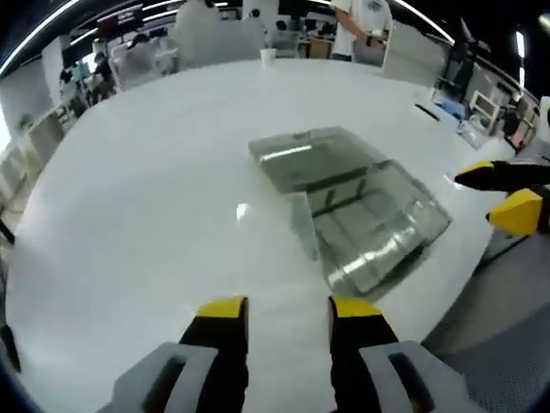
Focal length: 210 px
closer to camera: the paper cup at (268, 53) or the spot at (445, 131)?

the spot at (445, 131)

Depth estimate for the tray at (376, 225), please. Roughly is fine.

23 cm

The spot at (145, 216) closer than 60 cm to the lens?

yes

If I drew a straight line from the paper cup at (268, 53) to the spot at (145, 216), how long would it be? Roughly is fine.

84 cm

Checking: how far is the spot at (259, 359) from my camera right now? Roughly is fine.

14 cm

